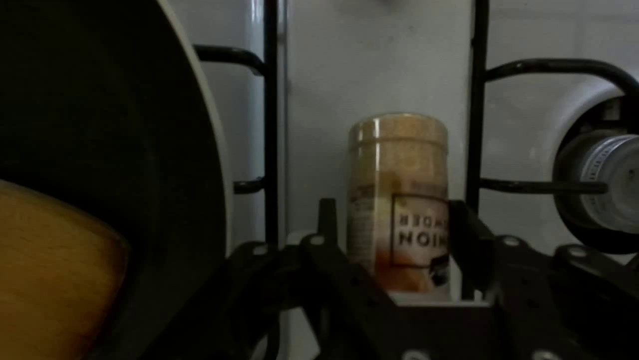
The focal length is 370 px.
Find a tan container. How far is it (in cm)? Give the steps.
Pixel: (398, 141)
Edge pixels: (397, 113), (397, 291)
Span in pixels = 291 - 113 = 178 px
Real span ≈ 6.9 cm
Depth = focal length * real span / span in pixels = 370 * 6.9 / 178 = 14.3 cm
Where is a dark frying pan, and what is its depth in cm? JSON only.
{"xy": [110, 145], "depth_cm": 15.7}
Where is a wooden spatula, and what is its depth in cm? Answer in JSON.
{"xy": [63, 251], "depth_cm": 14.9}
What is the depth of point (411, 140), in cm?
14.5
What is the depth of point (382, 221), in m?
0.141
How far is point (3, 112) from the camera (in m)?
0.151
